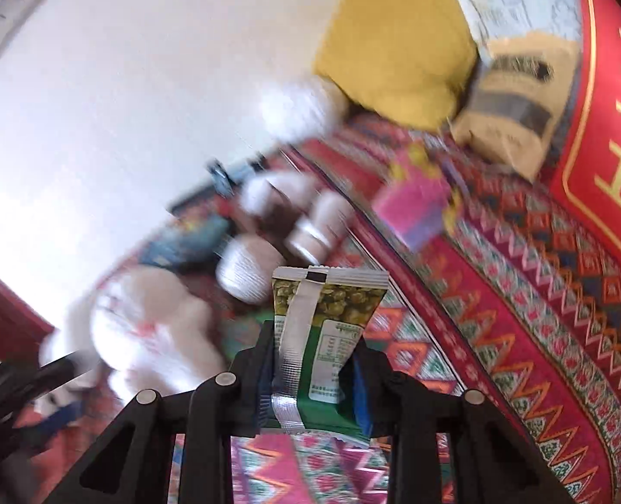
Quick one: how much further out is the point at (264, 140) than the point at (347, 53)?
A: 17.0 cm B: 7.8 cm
A
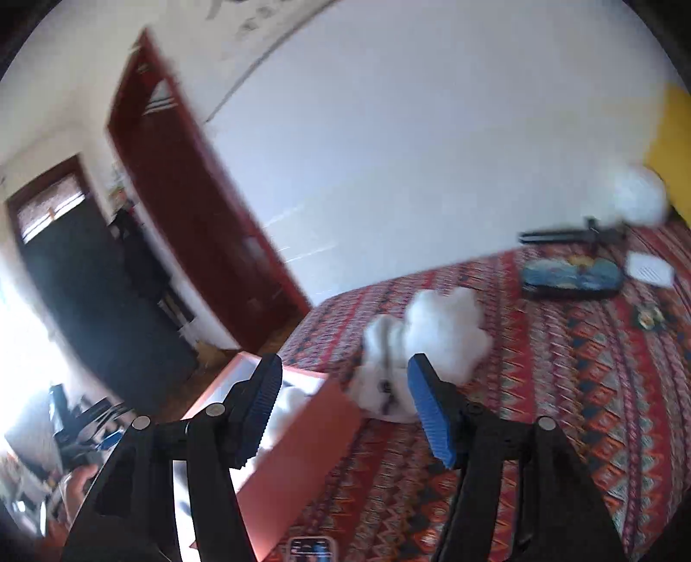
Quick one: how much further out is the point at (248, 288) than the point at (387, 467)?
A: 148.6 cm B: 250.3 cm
A
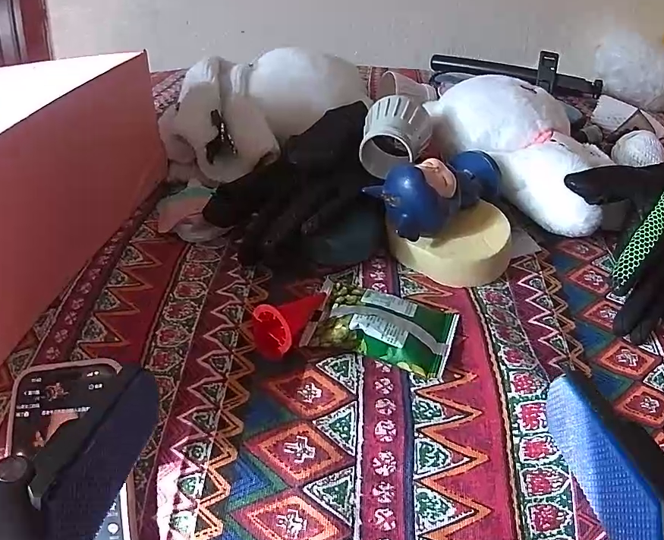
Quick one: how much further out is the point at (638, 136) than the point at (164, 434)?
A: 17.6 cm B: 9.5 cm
A
